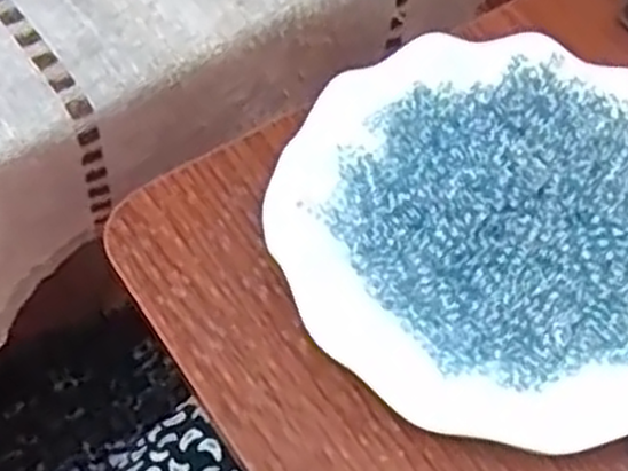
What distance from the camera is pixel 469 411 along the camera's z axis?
0.32 meters

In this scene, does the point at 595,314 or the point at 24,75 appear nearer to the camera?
the point at 595,314

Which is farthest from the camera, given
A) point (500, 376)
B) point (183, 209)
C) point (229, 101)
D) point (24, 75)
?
point (229, 101)

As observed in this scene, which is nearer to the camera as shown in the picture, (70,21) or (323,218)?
(323,218)

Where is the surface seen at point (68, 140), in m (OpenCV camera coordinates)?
(-0.118, -0.046, 0.440)

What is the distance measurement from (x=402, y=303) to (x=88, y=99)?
19.6cm

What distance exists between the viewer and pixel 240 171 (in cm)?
39.1

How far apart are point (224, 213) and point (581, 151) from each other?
148 millimetres

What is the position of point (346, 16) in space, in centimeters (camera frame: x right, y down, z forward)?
(1.8, -12.2, 50.4)

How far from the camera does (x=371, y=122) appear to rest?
37.6 cm

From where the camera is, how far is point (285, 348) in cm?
34.9

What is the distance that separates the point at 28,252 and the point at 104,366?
1.278 feet

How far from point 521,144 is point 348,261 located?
0.267 feet

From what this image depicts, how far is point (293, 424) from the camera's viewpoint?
0.34 meters

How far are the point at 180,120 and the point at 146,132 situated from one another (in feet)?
0.07

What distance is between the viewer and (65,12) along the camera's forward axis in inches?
18.53

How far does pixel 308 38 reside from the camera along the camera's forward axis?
1.637 ft

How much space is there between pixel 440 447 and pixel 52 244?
0.858 feet

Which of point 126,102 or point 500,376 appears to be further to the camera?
point 126,102

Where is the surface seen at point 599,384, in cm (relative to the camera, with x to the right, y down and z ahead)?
(10.4, 5.4, 32.5)

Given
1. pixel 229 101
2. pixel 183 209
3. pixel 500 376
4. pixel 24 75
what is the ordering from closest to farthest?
pixel 500 376 → pixel 183 209 → pixel 24 75 → pixel 229 101

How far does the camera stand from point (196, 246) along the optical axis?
377 millimetres

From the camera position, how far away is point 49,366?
837 mm
